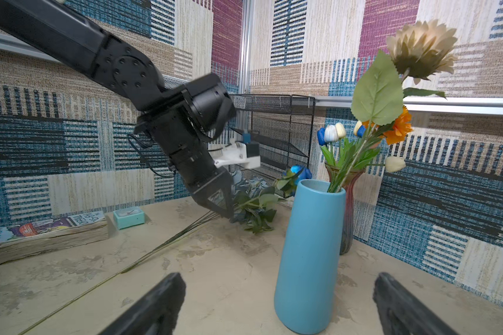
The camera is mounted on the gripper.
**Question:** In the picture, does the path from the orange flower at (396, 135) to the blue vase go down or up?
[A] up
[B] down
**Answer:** B

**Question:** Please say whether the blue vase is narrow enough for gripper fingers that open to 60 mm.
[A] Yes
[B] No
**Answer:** B

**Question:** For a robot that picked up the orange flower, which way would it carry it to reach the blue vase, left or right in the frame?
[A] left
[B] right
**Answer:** A

